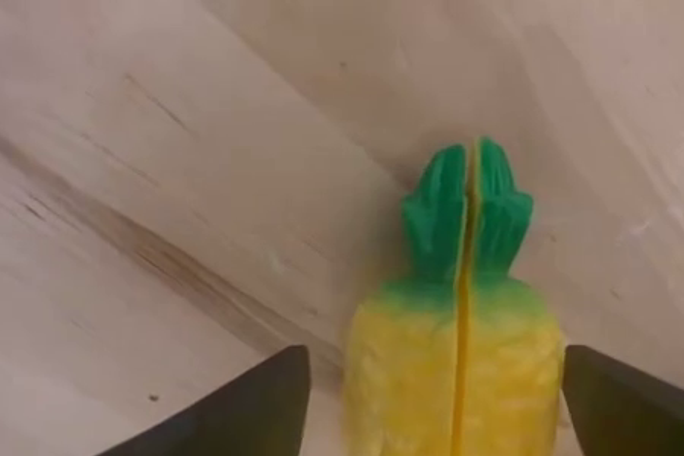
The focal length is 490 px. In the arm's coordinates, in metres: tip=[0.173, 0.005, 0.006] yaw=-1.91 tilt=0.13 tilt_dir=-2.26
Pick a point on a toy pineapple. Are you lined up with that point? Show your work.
Toy pineapple: pixel (455, 380)
Going straight down, the gripper lands at: (445, 359)
Gap right in the picture: about 0.000 m
Gap up in the picture: about 0.004 m
Picture right, in the arm's axes = (cos(yaw), sin(yaw)) = (cos(-1.91), sin(-1.91)) = (-0.333, -0.943)
Picture up, in the arm's axes = (-sin(yaw), cos(yaw)) = (0.943, -0.333)
Move = gap right * picture right + gap up * picture up = 0.000 * (-0.333, -0.943) + 0.004 * (0.943, -0.333) = (0.004, -0.001) m
Target = tip + move = (0.173, 0.005) + (0.004, -0.001) = (0.177, 0.004) m
Length of the move = sqrt(0.004^2 + (-0.001)^2) = 0.004 m
Lined up (within 0.02 m)? 0.004 < 0.02, so yes
